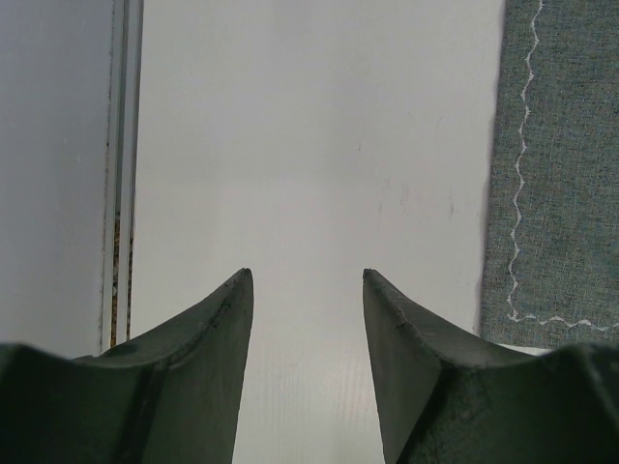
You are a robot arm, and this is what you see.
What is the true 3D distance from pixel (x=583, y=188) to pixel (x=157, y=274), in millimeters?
Looks like 319 millimeters.
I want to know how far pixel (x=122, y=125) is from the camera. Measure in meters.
The depth is 0.344 meters.
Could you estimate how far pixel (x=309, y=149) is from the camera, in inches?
It's about 11.0 inches away.
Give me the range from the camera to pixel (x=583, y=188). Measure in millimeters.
That's 244 millimeters.
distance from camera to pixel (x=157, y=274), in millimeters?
The depth is 308 millimeters.
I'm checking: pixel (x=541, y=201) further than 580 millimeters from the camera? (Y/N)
N
